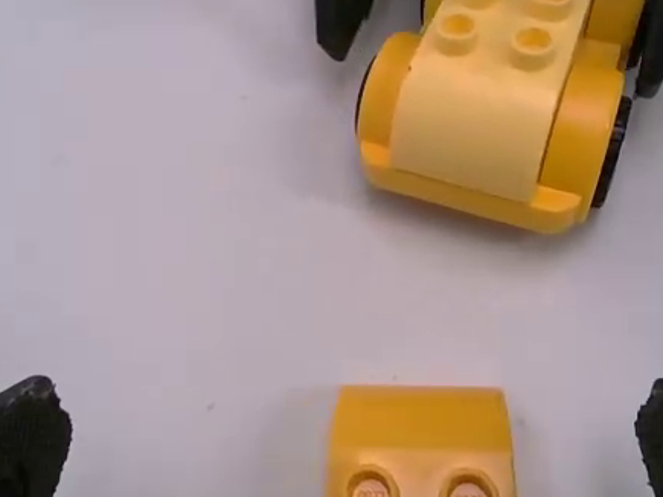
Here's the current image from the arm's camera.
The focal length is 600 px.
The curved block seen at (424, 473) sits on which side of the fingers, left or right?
I'm going with right.
